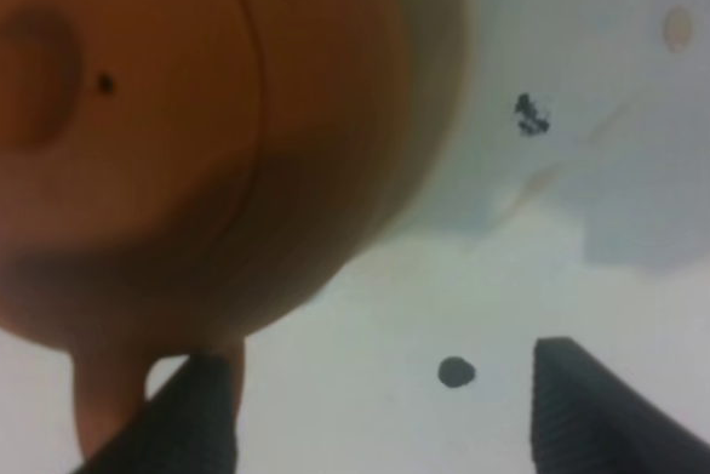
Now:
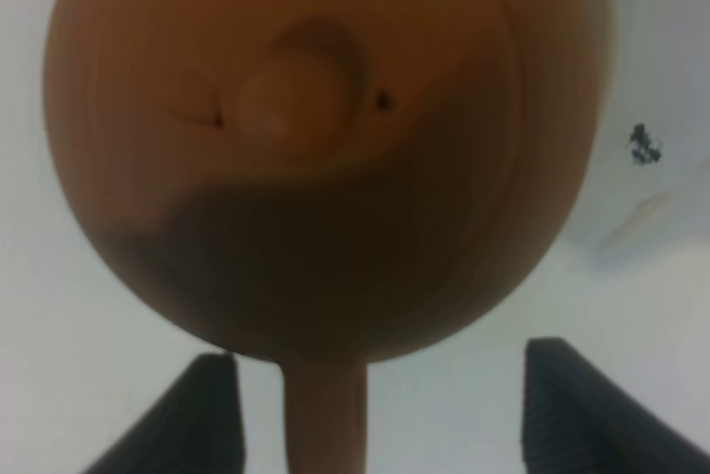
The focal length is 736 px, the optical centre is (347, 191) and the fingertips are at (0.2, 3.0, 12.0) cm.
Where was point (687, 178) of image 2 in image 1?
[579, 148]
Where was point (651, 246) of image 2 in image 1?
[547, 221]
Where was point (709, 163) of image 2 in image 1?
[603, 129]
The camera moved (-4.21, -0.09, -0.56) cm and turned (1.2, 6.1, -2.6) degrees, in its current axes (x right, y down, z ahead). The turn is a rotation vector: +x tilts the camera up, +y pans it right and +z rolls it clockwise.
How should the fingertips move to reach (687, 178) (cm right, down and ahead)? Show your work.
In image 1: (579, 148)
Lens distortion: small
With the camera's turn undone = (579, 148) rotated by (-1.2, -6.1, 2.6) degrees = (497, 173)
Disparity in x = 497 − 687 = -190 px
Pixels from centre = 497 − 347 = 150 px
Depth = (focal length × move right − pixels from centre × move ahead) / disparity = (736 × (-4.21) − 150 × (-0.56)) / (-190) = (-3098.56 − (-84)) / (-190) = -3014.56 / (-190) = 15.9 cm
Right of the camera = (x − centre x) × depth / focal length = (687 − 347) × 15.9 / 736 = 7.3 cm
Down from the camera = (y − centre y) × depth / focal length = (178 − 191) × 15.9 / 736 = -0.3 cm
From the fingertips = (right, down, depth) − fingertips = (7.3, -0.3, 15.9) − (0.2, 3.0, 12.0) = (7.1, -3.3, 3.9) cm
If I closed now, would that point be between the fingertips? no
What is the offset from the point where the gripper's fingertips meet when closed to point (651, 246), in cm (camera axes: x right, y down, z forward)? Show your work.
In image 1: (547, 221)
Lens distortion: small
With the camera's turn undone = (547, 221) rotated by (-1.2, -6.1, 2.6) degrees = (463, 243)
Disparity in x = 463 − 651 = -188 px
Pixels from centre = 463 − 347 = 116 px
Depth = (focal length × move right − pixels from centre × move ahead) / disparity = (736 × (-4.21) − 116 × (-0.56)) / (-188) = (-3098.56 − (-64.96)) / (-188) = -3033.6 / (-188) = 16.1 cm
Right of the camera = (x − centre x) × depth / focal length = (651 − 347) × 16.1 / 736 = 6.7 cm
Down from the camera = (y − centre y) × depth / focal length = (246 − 191) × 16.1 / 736 = 1.2 cm
From the fingertips = (right, down, depth) − fingertips = (6.7, 1.2, 16.1) − (0.2, 3.0, 12.0) = (6.5, -1.8, 4.1) cm
If I closed now, would that point be between the fingertips? no
